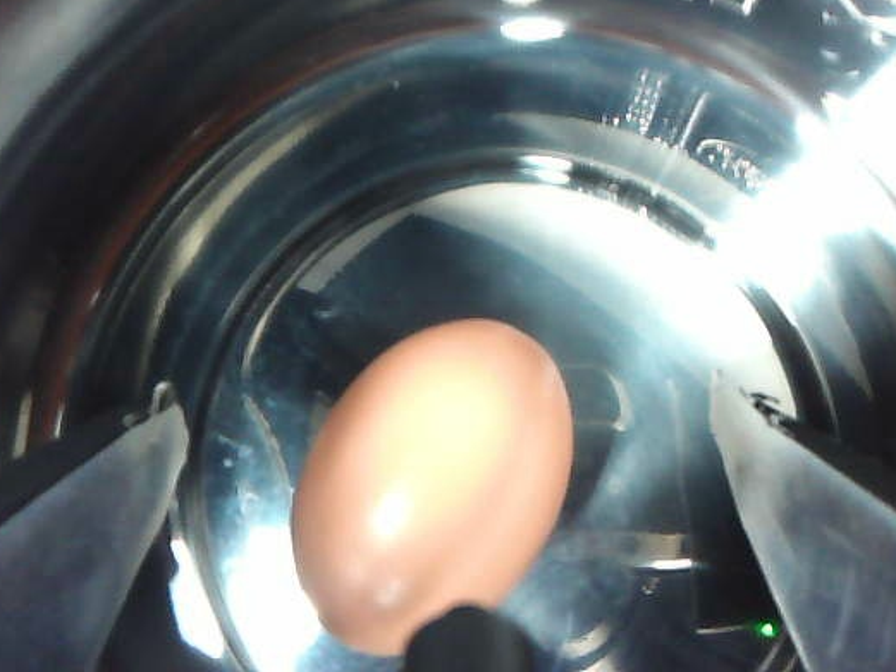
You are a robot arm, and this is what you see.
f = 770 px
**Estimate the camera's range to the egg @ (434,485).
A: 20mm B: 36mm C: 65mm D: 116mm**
D

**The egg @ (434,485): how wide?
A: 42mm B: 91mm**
A

